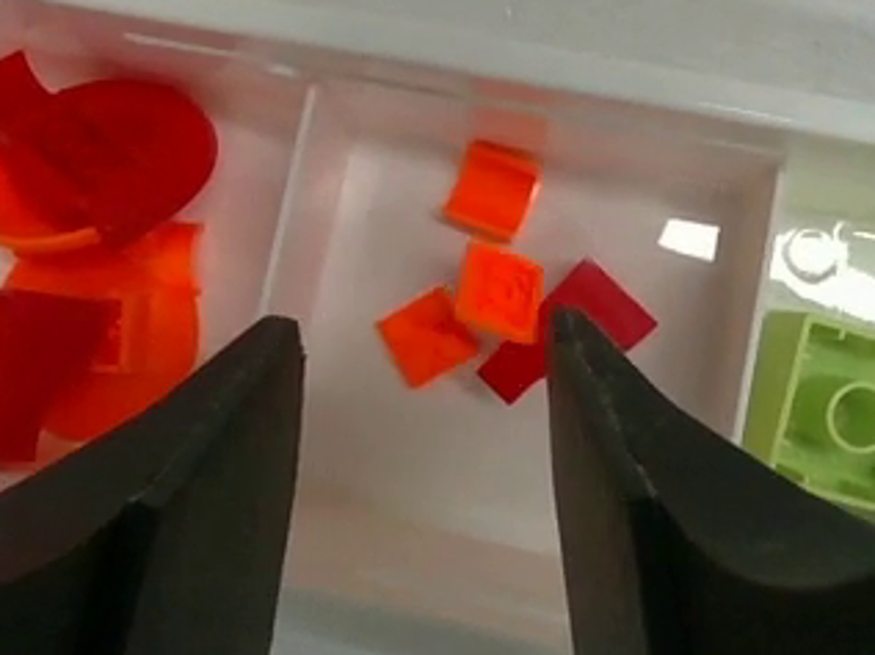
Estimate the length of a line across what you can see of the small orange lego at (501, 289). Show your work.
Real size ≈ 1.6 cm
Edge pixels: (491, 333), (511, 252)
Size in the image = √((511 − 491)² + (333 − 252)²) = 83 px
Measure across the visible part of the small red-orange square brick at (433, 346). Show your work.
Real size ≈ 1.5 cm
Edge pixels: (409, 306), (447, 370)
Size in the image = √((447 − 409)² + (370 − 306)²) = 74 px
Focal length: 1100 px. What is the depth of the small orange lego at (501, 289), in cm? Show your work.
Depth = focal length × real size / size in the image = 1100 × 1.6 / 83 = 21.2 cm
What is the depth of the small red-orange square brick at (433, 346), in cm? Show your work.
Depth = focal length × real size / size in the image = 1100 × 1.5 / 74 = 22.3 cm
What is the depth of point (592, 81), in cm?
17.6
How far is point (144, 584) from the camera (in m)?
0.075
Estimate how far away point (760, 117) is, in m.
0.172
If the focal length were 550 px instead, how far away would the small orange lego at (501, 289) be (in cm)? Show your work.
Depth = focal length × real size / size in the image = 550 × 1.6 / 83 = 10.6 cm
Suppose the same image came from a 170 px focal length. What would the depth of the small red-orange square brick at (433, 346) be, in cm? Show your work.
Depth = focal length × real size / size in the image = 170 × 1.5 / 74 = 3.4 cm
